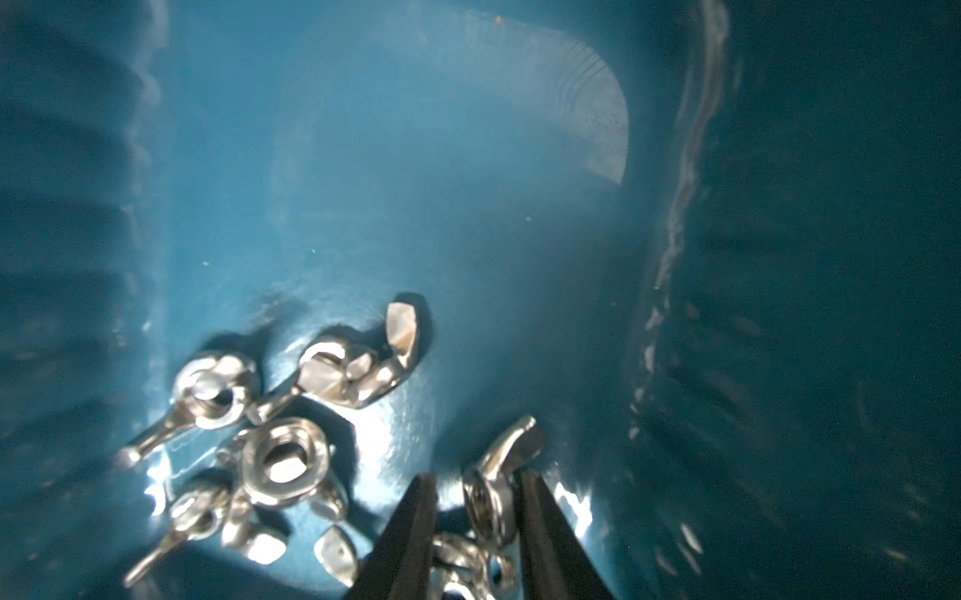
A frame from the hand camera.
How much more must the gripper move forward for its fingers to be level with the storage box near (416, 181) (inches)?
1.1

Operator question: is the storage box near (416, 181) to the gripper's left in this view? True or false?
True

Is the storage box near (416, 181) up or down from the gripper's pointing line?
up

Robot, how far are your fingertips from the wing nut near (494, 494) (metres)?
0.009

